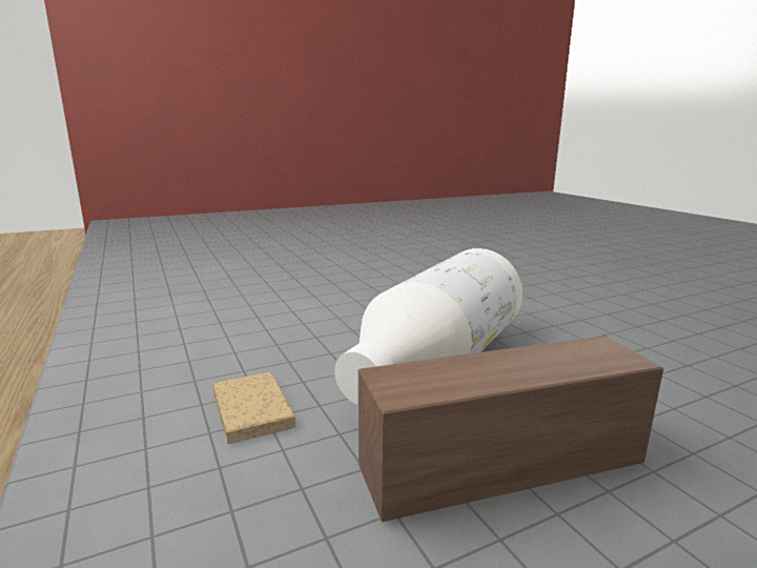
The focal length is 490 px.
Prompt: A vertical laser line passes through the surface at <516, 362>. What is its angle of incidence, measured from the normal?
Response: Roughly 0 deg.

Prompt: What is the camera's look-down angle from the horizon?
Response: Roughly 18 deg.

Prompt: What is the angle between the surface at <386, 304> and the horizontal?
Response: Roughly 36 deg.

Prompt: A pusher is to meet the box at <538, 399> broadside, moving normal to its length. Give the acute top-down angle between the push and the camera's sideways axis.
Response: Roughly 73 deg.

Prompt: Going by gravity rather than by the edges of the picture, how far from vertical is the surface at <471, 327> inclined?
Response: Roughly 18 deg.

